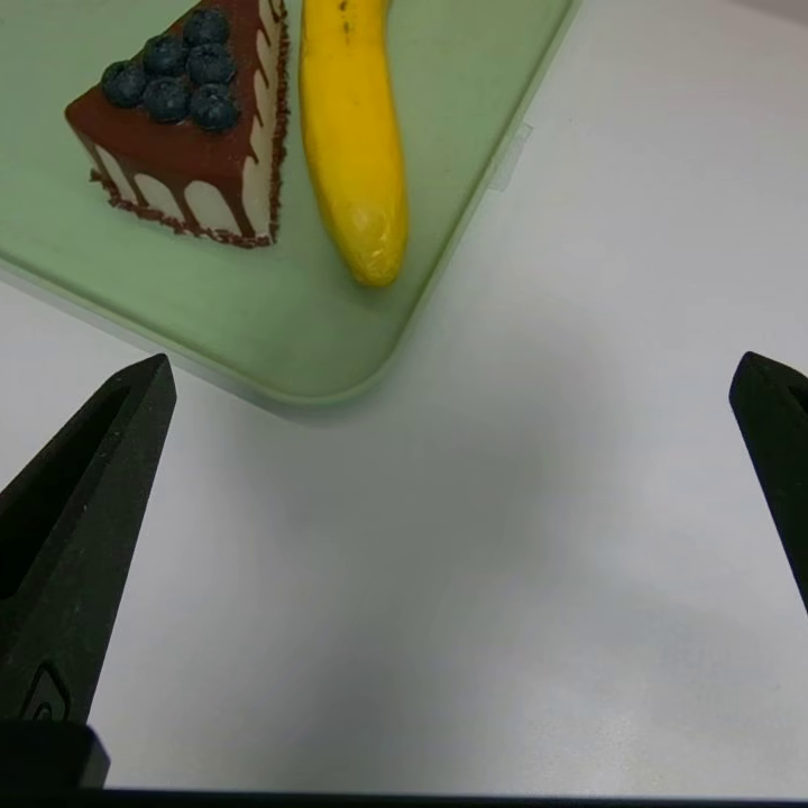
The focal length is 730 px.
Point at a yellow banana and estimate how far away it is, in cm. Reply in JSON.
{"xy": [349, 116], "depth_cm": 24.3}
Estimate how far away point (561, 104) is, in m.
0.282
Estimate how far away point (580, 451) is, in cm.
24.9
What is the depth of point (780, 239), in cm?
26.3
